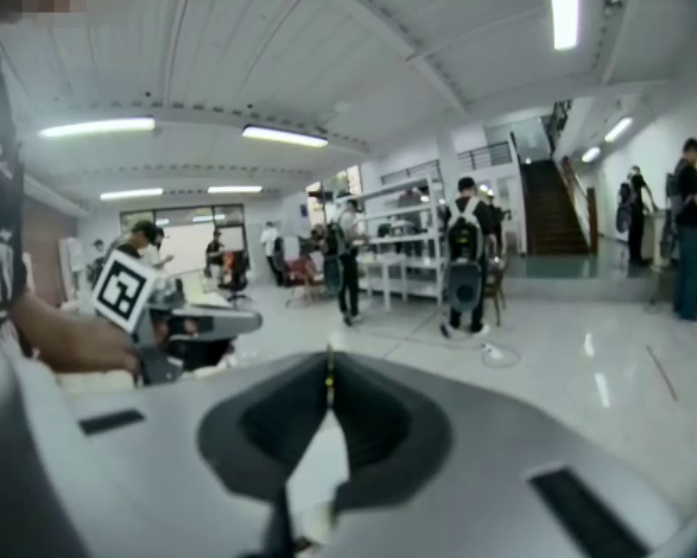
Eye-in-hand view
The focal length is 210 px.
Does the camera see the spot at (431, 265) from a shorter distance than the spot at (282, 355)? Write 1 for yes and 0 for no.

0

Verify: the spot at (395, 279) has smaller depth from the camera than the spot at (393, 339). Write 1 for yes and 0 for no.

0

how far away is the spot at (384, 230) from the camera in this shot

Roughly 3.45 m.

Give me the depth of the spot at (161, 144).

Roughly 1.98 m.

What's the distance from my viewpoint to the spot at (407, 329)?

Roughly 2.43 m.

